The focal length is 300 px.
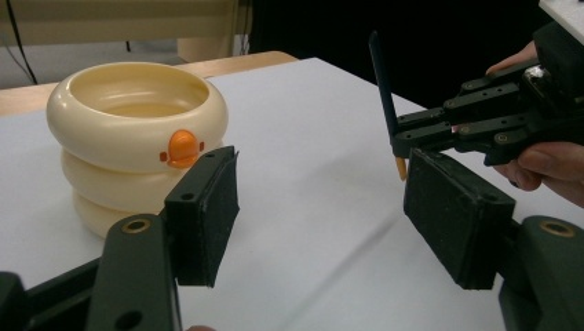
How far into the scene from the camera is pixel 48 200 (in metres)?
0.225

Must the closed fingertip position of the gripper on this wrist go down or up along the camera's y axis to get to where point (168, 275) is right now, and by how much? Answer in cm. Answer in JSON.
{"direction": "down", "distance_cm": 1.9}

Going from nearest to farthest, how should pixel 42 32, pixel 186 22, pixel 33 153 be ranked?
pixel 33 153 < pixel 42 32 < pixel 186 22

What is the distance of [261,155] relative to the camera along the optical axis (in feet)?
1.071

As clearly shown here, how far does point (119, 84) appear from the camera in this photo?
208mm

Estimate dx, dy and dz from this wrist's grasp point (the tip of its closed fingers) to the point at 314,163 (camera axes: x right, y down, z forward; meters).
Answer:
(0.015, -0.004, 0.223)

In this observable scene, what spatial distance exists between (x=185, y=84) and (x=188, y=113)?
61 mm

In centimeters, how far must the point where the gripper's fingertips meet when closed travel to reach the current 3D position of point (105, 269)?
7.3

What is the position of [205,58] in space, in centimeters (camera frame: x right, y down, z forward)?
(-59.9, -74.4, 207.4)

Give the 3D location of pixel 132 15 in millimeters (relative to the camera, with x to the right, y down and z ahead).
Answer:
(-752, -708, 1401)

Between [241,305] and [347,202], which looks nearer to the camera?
[241,305]

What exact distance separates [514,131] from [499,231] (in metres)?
0.159

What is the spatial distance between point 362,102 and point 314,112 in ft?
0.355

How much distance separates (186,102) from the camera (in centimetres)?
22.4

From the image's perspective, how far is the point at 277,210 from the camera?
26.6cm

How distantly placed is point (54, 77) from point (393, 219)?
2113mm

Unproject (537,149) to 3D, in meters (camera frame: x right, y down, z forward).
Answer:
(0.156, -0.010, 0.188)

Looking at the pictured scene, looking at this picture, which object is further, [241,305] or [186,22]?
[186,22]

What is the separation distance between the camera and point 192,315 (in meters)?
0.182

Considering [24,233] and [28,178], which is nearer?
[24,233]

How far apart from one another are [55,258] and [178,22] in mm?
1670

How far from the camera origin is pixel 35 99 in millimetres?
351

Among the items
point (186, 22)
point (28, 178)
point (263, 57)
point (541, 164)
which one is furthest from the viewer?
point (186, 22)

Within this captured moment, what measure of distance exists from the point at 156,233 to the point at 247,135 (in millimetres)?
287

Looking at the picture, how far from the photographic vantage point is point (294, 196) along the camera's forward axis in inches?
11.18

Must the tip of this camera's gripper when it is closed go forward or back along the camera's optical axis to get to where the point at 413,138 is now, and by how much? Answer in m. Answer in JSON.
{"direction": "forward", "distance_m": 0.100}

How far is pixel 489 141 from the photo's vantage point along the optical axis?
198 millimetres
